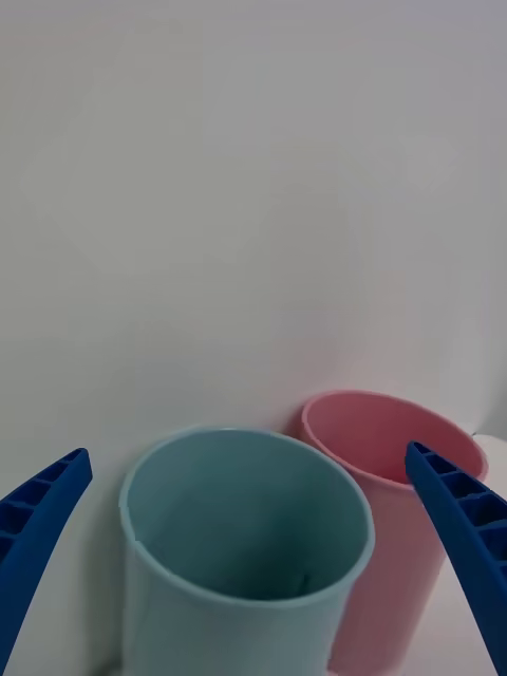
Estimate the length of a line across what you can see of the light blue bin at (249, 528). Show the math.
Physical span ≈ 14.2 cm
Opposite edges: (126, 552), (372, 552)
Span in the image = 372 - 126 = 246 px
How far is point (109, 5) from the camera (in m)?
0.205
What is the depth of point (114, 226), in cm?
24.3
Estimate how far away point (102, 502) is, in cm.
30.2
